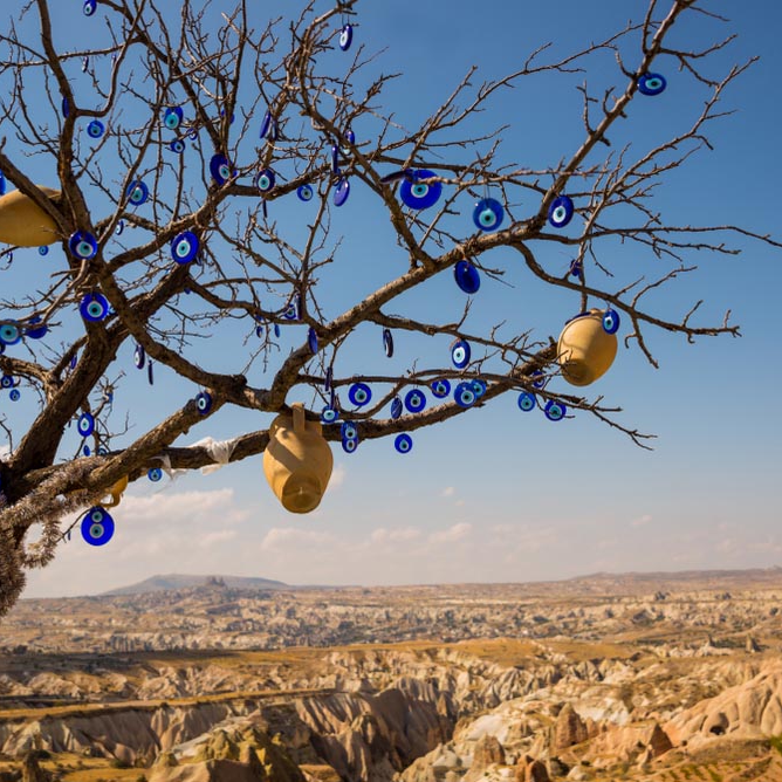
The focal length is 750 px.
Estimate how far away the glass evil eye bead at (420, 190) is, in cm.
332.8
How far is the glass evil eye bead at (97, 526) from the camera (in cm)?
405.1
